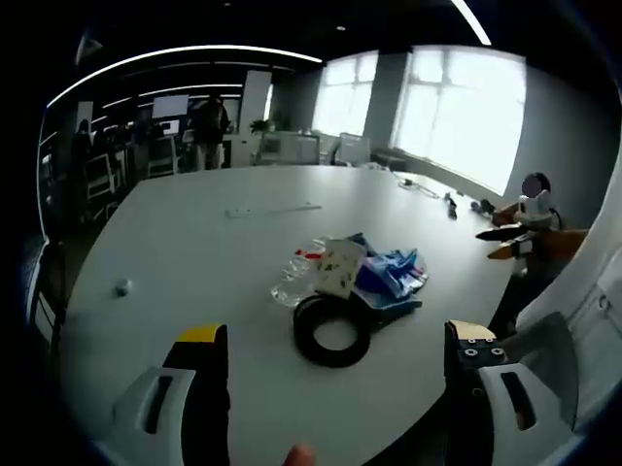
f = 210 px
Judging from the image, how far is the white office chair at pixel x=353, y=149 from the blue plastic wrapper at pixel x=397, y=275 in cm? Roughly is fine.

215 cm

